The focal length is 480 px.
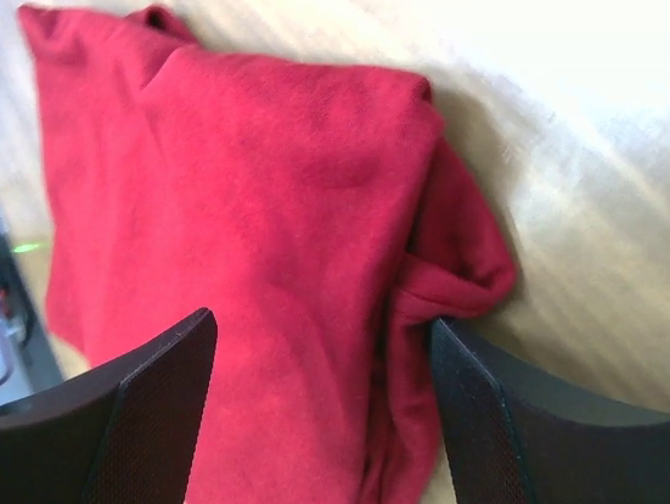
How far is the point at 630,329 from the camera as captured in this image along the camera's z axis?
0.112 meters

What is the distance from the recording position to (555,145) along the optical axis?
0.384 ft

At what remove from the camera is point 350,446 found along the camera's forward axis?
153mm

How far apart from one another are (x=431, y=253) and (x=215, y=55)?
0.104 metres

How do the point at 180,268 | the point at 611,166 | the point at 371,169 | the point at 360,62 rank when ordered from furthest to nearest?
1. the point at 180,268
2. the point at 360,62
3. the point at 371,169
4. the point at 611,166

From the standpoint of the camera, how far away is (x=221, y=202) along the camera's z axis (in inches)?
6.74

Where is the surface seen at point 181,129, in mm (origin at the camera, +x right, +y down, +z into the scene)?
(-56, -45, 175)

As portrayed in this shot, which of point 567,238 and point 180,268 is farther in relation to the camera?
point 180,268

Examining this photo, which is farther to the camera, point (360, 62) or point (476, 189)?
point (360, 62)

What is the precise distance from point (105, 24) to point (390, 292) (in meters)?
0.181

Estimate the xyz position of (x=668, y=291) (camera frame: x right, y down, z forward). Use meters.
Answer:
(0.075, 0.009, 0.106)

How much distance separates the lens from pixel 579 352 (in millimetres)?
122

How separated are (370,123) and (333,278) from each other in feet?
0.153

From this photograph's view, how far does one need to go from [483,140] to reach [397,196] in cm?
2.9

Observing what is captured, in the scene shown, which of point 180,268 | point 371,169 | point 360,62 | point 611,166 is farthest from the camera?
point 180,268

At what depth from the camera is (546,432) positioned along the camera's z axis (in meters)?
0.062

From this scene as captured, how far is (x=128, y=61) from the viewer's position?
0.199m

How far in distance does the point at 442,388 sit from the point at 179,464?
6.9cm

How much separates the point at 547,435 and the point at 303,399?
0.375 feet

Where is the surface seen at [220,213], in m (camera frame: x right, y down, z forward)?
(-0.041, -0.014, 0.174)

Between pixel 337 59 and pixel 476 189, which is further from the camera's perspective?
pixel 337 59

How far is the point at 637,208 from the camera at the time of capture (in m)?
0.107

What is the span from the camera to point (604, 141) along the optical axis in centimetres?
10.9
